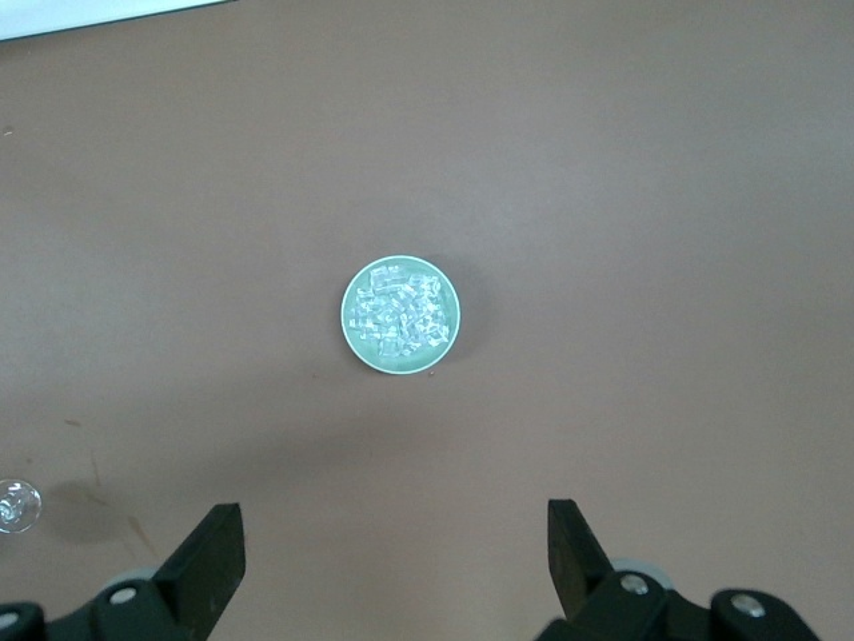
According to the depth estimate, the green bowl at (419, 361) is 61 centimeters from the camera.
